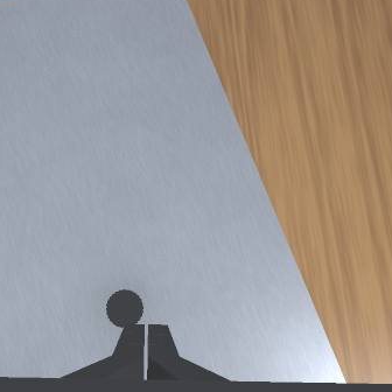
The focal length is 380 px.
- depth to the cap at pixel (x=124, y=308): 336mm.
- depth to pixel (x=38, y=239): 361mm.
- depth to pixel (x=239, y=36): 466mm.
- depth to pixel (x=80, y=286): 359mm.
